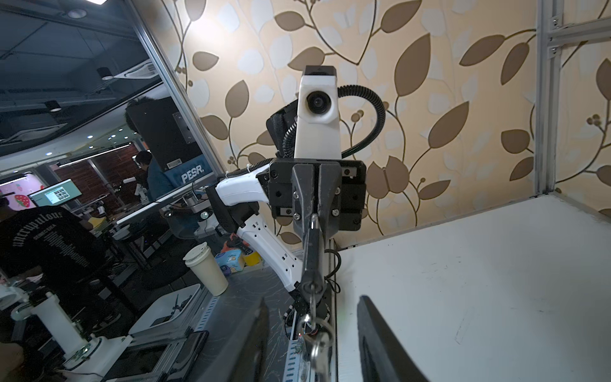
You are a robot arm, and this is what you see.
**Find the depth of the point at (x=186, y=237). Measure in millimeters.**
Its depth is about 1516 millimetres.

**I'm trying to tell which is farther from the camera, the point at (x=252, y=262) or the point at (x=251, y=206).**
Looks like the point at (x=252, y=262).

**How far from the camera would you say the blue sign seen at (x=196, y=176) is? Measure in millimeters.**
Around 899 millimetres.

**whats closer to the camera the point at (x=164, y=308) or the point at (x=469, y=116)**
the point at (x=469, y=116)

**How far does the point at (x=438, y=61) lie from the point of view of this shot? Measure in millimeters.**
Around 615 millimetres.

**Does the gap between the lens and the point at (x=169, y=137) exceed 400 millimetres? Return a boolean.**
true

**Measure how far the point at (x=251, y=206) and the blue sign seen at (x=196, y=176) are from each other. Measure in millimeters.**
Straight line: 504 millimetres.

